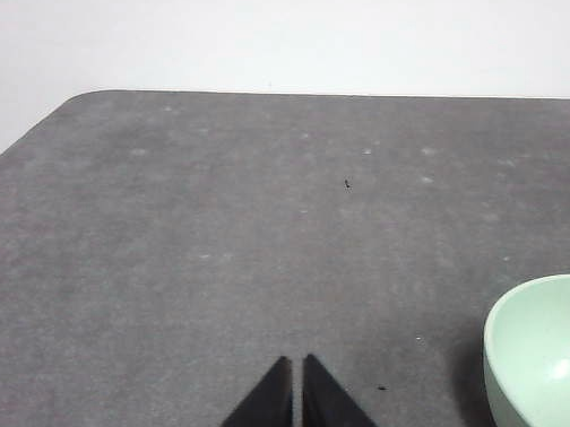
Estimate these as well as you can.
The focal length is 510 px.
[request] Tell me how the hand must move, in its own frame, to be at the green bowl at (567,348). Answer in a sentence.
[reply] The hand-frame displacement from the fingertips to the green bowl at (567,348) is 13.9 centimetres right, 7.3 centimetres down and 12.9 centimetres forward.
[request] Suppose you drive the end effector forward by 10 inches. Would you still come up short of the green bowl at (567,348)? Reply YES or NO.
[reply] NO
